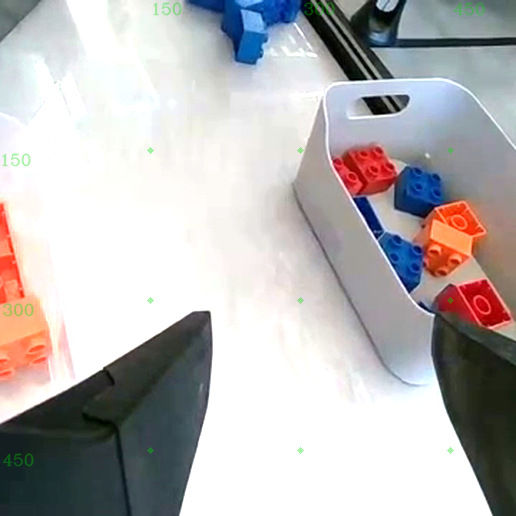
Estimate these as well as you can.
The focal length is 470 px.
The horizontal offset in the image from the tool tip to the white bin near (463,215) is 5 inches to the right.
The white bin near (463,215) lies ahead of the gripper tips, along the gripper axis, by 10 inches.
